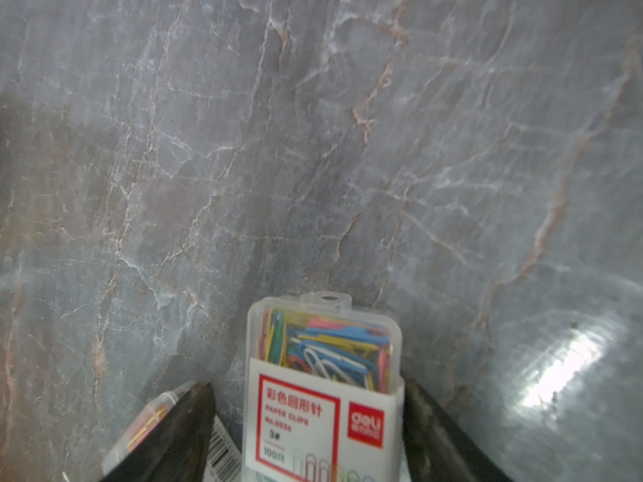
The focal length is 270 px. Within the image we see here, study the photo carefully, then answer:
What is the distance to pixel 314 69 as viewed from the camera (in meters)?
0.111

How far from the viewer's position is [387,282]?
0.330 feet

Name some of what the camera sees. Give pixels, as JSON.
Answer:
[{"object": "end case", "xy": [326, 366]}]

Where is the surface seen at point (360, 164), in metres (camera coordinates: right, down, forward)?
(0.015, -0.027, 0.104)

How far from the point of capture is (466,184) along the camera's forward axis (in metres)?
0.093

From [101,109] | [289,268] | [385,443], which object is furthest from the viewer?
[101,109]

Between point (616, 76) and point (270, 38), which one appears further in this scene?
point (270, 38)

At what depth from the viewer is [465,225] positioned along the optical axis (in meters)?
0.093

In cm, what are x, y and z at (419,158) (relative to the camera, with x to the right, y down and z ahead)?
(3.4, -2.7, 9.8)

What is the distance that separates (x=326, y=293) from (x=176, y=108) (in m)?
0.116

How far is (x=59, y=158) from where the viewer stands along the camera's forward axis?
17.0 cm

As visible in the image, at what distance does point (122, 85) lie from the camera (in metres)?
0.149

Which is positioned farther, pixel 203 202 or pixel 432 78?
pixel 203 202

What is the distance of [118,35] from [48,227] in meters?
0.127

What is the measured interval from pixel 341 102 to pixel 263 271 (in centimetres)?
7.3

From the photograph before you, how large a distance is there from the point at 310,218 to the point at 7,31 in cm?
28.7

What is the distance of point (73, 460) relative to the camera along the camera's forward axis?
0.164 m

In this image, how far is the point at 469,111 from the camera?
0.304 feet
